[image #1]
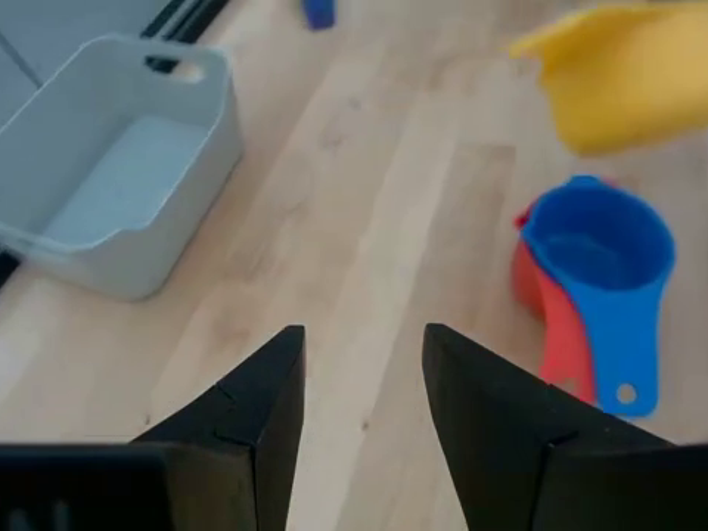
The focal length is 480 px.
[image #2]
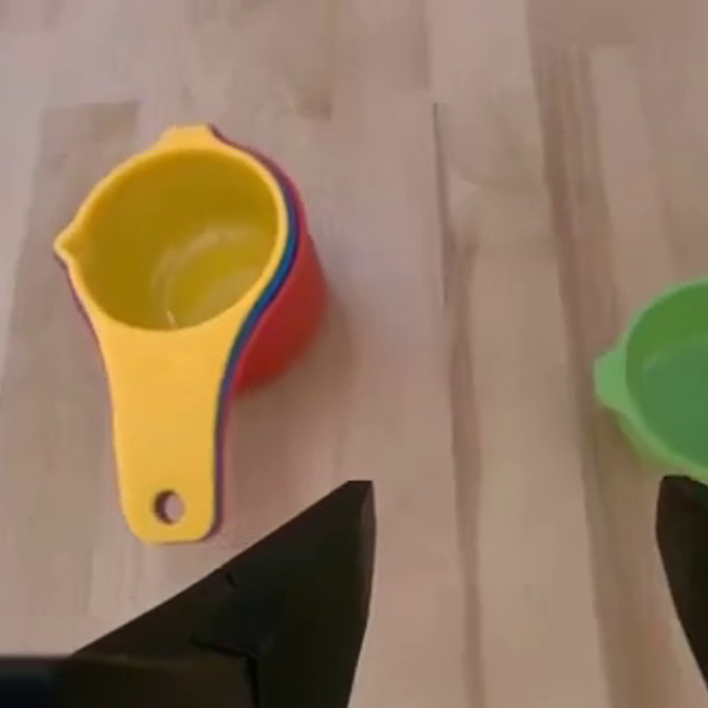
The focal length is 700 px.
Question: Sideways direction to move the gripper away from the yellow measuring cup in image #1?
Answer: left

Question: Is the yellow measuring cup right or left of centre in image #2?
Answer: left

